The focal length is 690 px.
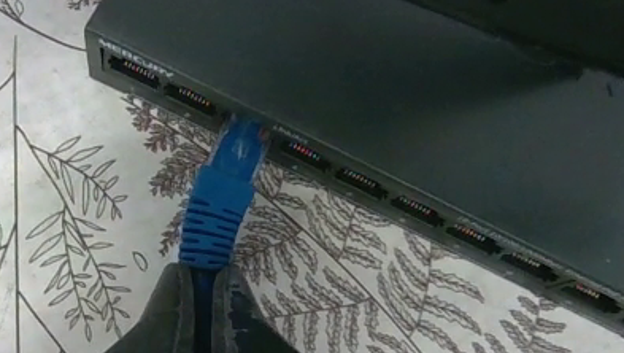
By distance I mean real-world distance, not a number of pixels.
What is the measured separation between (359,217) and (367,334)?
29 mm

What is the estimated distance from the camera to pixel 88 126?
162 millimetres

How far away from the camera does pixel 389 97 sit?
152 mm

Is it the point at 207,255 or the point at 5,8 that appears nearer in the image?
the point at 207,255

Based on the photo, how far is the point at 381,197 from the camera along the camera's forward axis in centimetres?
16.1

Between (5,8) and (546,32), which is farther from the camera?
(5,8)

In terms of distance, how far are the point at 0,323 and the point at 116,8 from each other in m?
0.073

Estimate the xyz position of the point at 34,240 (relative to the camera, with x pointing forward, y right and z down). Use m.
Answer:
(0.151, -0.064, 0.015)

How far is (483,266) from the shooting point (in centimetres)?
17.4

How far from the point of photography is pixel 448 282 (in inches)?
6.88

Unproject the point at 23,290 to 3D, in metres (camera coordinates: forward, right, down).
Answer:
(0.147, -0.065, 0.026)

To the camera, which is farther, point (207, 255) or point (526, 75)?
point (526, 75)

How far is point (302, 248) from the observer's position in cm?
16.7

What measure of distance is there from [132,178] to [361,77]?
58 millimetres

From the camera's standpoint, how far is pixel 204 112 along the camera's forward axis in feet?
0.499

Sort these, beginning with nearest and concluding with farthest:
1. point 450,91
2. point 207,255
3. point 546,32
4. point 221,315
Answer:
point 546,32
point 221,315
point 207,255
point 450,91

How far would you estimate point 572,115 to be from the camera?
0.537 feet

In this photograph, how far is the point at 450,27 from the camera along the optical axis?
0.160 metres

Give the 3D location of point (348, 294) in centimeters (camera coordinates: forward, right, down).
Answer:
(16.7, 0.8, 2.8)

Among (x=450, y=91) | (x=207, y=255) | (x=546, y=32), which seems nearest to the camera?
(x=546, y=32)

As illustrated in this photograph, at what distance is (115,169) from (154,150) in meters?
0.011

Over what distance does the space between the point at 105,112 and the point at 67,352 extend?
58 mm

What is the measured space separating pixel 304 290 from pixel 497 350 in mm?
49
